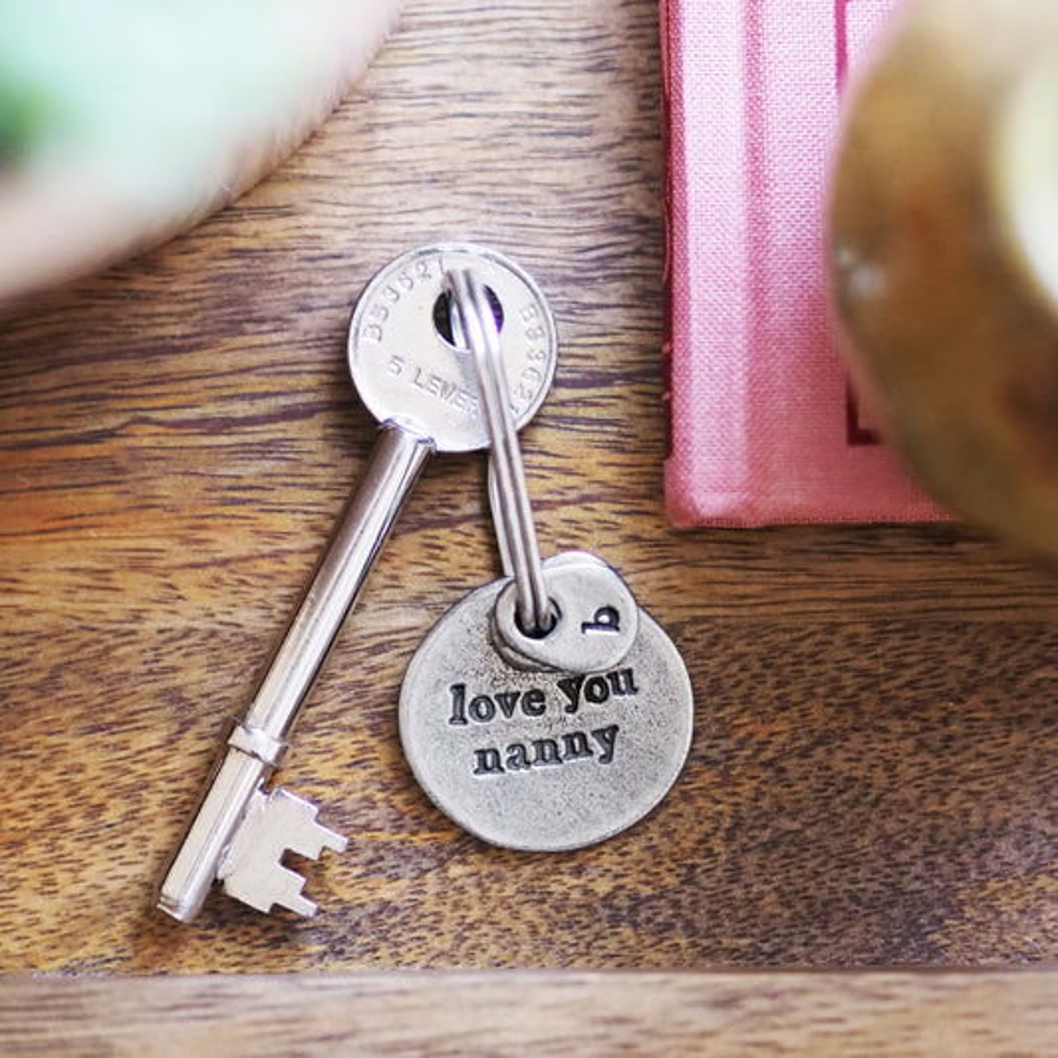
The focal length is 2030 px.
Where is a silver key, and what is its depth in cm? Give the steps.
Pixel: (415, 429)
Edges: (189, 918), (487, 251)
Size in the image = sqrt((487 - 189)^2 + (918 - 251)^2) = 731 px
True size: about 7.4 cm
Distance from the camera = focal length * true size / size in the image = 2030 * 7.4 / 731 = 20.5 cm
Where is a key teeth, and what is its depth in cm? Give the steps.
Pixel: (268, 850)
Edges: (253, 906), (298, 798)
Size in the image = sqrt((298 - 253)^2 + (906 - 798)^2) = 117 px
True size: about 1.2 cm
Distance from the camera = focal length * true size / size in the image = 2030 * 1.2 / 117 = 20.8 cm
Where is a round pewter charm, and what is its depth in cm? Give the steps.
Pixel: (542, 733)
Edges: (399, 713), (685, 753)
Size in the image = sqrt((685 - 399)^2 + (753 - 713)^2) = 289 px
True size: about 3.0 cm
Distance from the camera = focal length * true size / size in the image = 2030 * 3.0 / 289 = 21.1 cm
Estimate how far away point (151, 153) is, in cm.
16.6
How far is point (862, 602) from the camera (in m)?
0.21
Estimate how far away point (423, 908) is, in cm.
20.7
